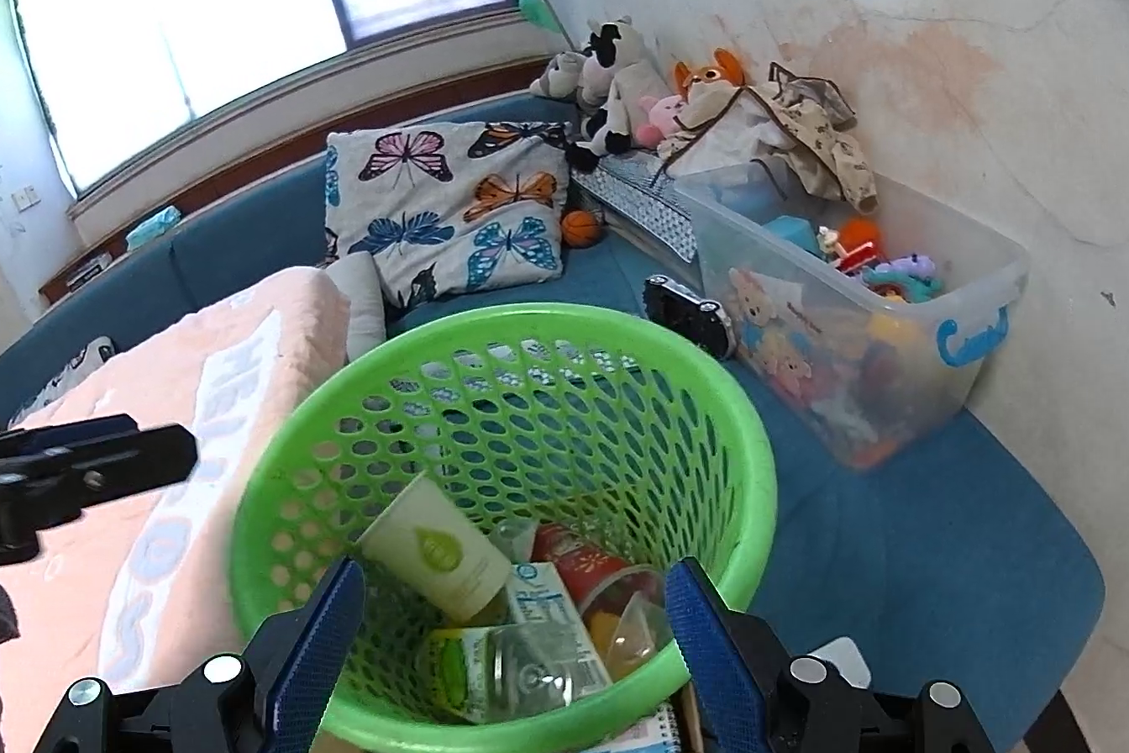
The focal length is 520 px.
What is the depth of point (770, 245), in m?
0.471
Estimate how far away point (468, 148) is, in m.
1.076
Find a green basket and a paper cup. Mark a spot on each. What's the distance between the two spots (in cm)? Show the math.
Green basket: pixel (586, 417), depth ≈ 35.6 cm
Paper cup: pixel (423, 539), depth ≈ 29.7 cm
Difference across the image ≈ 12.6 cm
Depth difference = 35.6 - 29.7 = 5.9 cm
Distance = sqrt(difference across the image^2 + depth difference^2) = sqrt(12.6^2 + 5.9^2) = 13.9 cm
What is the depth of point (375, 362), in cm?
32.7
